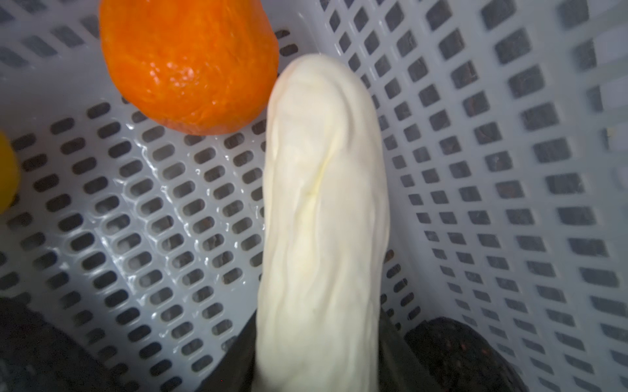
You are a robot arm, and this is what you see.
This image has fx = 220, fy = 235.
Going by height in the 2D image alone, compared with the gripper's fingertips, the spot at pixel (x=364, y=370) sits lower.
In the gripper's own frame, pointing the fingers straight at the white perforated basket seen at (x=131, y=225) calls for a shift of 3.6in to the left and 0.9in up.
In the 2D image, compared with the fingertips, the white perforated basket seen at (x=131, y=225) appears higher.
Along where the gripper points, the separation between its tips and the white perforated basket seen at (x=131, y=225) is 1.2in.
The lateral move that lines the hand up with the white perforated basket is 3.6in to the left.
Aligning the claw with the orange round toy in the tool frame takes 1.5in to the left and 3.6in up.
